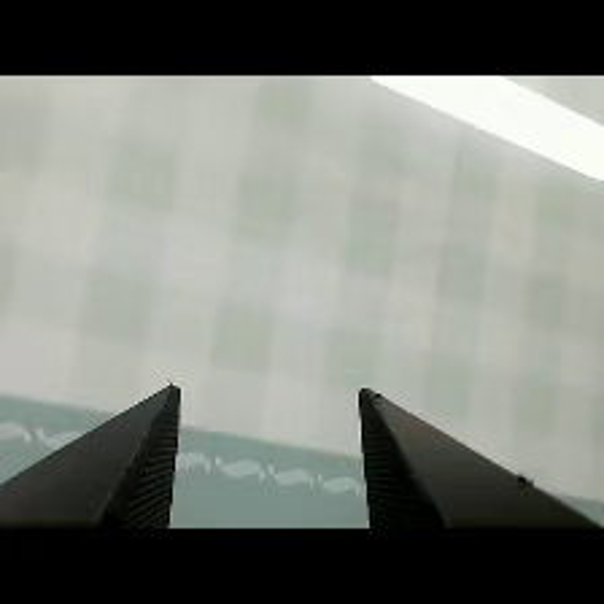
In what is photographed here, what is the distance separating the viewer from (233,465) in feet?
1.285

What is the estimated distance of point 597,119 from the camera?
0.533 m

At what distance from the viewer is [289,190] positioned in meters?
0.423

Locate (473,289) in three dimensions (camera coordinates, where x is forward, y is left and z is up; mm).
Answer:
(467, -138, 16)

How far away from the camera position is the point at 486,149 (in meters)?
0.484

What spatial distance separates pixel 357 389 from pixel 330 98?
0.649ft

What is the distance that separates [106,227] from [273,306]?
0.112 m

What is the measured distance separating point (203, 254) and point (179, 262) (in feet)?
0.052

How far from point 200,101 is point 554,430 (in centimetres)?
34.4

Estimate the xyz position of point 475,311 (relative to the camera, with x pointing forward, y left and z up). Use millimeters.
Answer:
(466, -140, 1)

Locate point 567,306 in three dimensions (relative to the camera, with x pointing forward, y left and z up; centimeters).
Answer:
(49.8, -22.0, 0.5)

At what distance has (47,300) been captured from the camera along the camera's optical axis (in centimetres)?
36.1

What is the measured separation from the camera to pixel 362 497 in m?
0.420

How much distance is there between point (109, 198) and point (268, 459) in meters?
0.184

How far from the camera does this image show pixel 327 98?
0.440 metres

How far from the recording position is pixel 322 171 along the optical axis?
0.434 m

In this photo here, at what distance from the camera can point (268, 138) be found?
1.386ft

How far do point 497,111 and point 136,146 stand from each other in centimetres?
27.4
